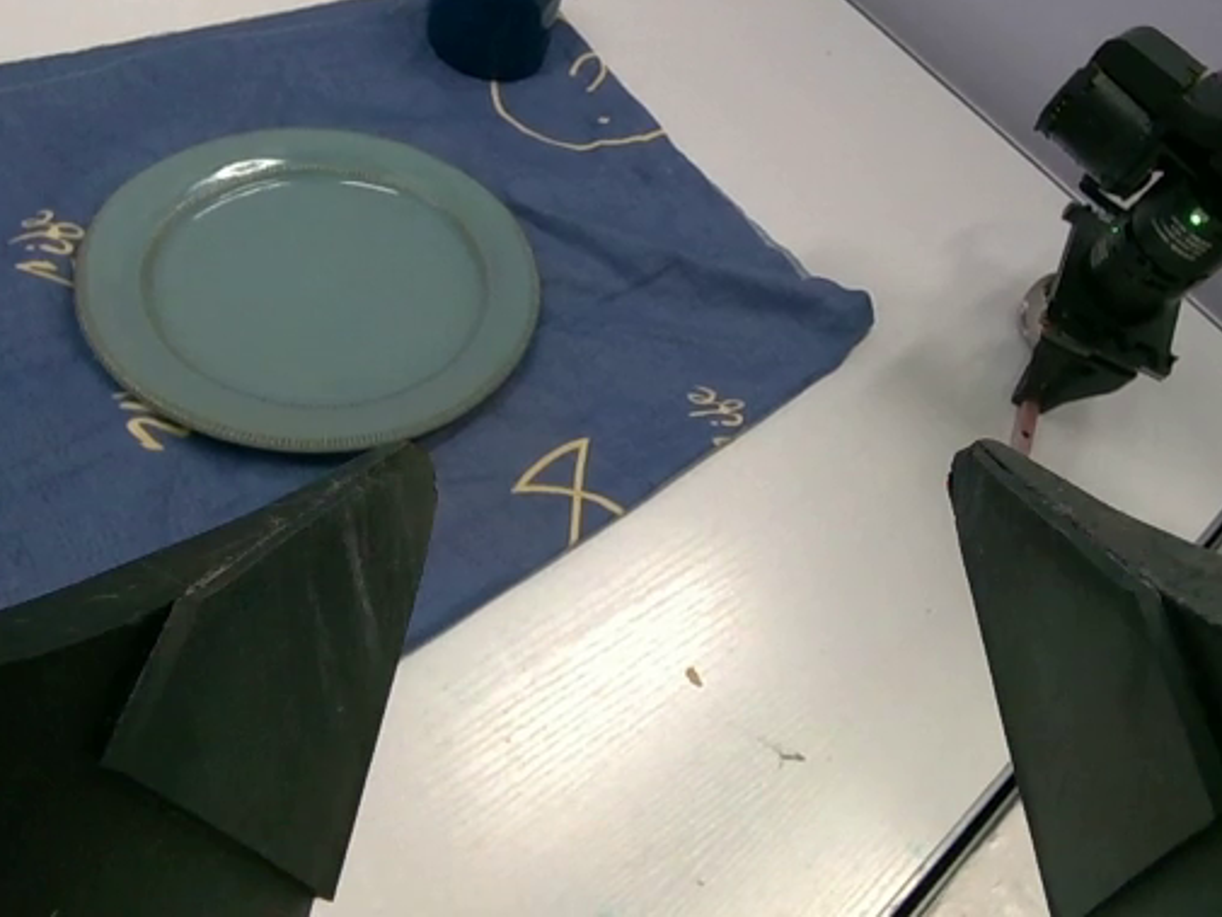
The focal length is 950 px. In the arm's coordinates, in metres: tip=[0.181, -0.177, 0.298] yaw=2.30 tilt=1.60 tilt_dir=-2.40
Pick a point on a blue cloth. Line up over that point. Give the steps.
Blue cloth: pixel (683, 325)
Where the gripper would land: (485, 870)
Gap right in the picture ~ 0.068 m
Gap up in the picture ~ 0.294 m
Picture right, in the arm's axes = (cos(yaw), sin(yaw)) = (cos(2.30), sin(2.30)) = (-0.666, 0.746)
Picture up, in the arm's axes = (-sin(yaw), cos(yaw)) = (-0.746, -0.666)
Move = gap right * picture right + gap up * picture up = 0.068 * (-0.666, 0.746) + 0.294 * (-0.746, -0.666) = (-0.265, -0.145) m
Goal = tip + move = (0.181, -0.177) + (-0.265, -0.145) = (-0.084, -0.322) m
Distance to move = sqrt((-0.265)**2 + (-0.145)**2) = 0.302 m
Lined up to begin with (within 0.02 m)? 0.302 >= 0.02, so no
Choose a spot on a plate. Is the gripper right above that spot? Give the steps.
Plate: pixel (296, 289)
Where the gripper would land: (485, 870)
Gap right in the picture ~ -0.139 m
Gap up in the picture ~ 0.257 m
Picture right, in the arm's axes = (cos(yaw), sin(yaw)) = (cos(2.30), sin(2.30)) = (-0.666, 0.746)
Picture up, in the arm's axes = (-sin(yaw), cos(yaw)) = (-0.746, -0.666)
Move = gap right * picture right + gap up * picture up = -0.139 * (-0.666, 0.746) + 0.257 * (-0.746, -0.666) = (-0.099, -0.275) m
Goal = tip + move = (0.181, -0.177) + (-0.099, -0.275) = (0.082, -0.452) m
Distance to move = sqrt((-0.099)**2 + (-0.275)**2) = 0.292 m
Lined up (within 0.02 m)? 0.292 >= 0.02, so no
